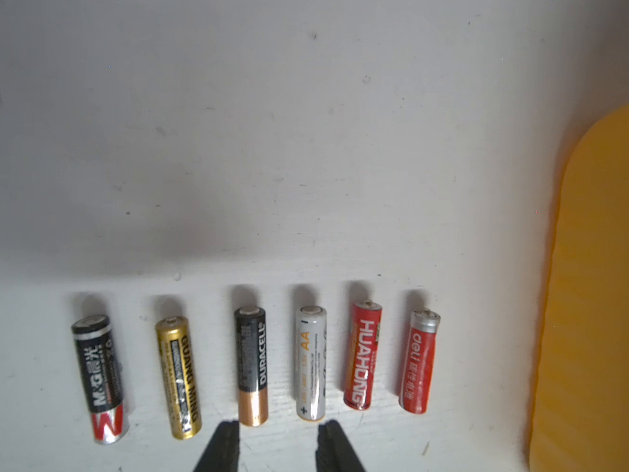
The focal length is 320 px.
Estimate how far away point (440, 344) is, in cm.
17.1
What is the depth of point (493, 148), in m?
0.159
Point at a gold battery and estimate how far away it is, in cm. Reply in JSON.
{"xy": [172, 330], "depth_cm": 12.9}
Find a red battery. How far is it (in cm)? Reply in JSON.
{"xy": [366, 310], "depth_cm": 14.6}
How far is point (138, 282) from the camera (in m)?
0.134
